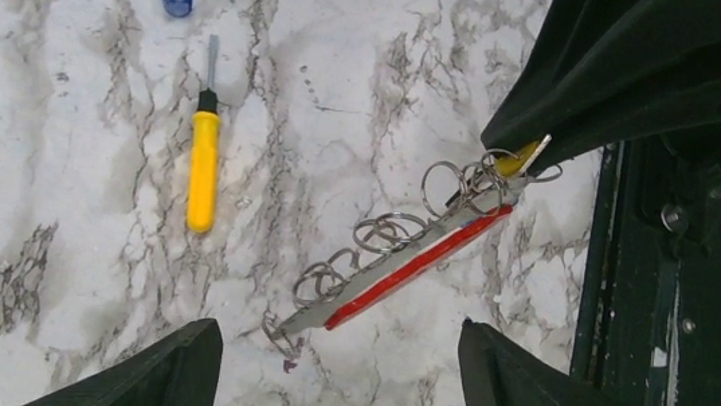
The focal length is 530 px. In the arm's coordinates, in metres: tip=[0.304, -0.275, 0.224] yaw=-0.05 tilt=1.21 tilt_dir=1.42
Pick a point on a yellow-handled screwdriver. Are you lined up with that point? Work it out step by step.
Yellow-handled screwdriver: pixel (204, 121)
Where the gripper would land if it went straight down: (266, 395)
Gap right in the picture ≈ -0.055 m
Gap up in the picture ≈ 0.175 m
Picture right, in the arm's axes = (cos(yaw), sin(yaw)) = (cos(-0.05), sin(-0.05)) = (0.999, -0.050)
Picture up, in the arm's axes = (-sin(yaw), cos(yaw)) = (0.050, 0.999)
Move = gap right * picture right + gap up * picture up = -0.055 * (0.999, -0.050) + 0.175 * (0.050, 0.999) = (-0.046, 0.178) m
New position = tip + move = (0.304, -0.275) + (-0.046, 0.178) = (0.258, -0.097) m
Distance to move = sqrt((-0.046)^2 + 0.178^2) = 0.184 m
Lined up (within 0.02 m)? 0.184 >= 0.02, so no
